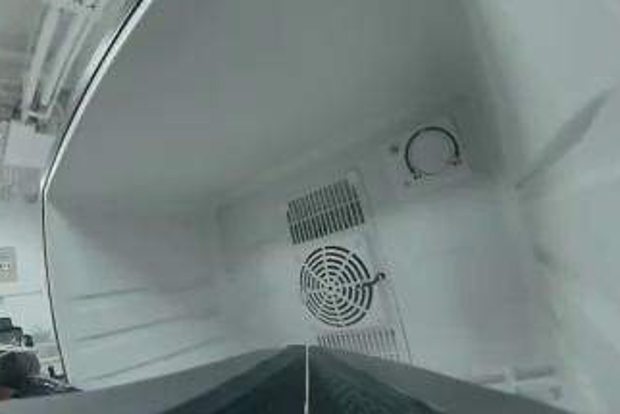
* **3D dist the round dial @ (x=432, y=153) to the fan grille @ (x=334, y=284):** 14.8cm.
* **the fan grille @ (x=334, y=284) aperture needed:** 8.1cm.
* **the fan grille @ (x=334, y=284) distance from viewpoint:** 26.9cm.
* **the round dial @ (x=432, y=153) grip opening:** 4.5cm.
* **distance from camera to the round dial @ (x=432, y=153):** 23.1cm.
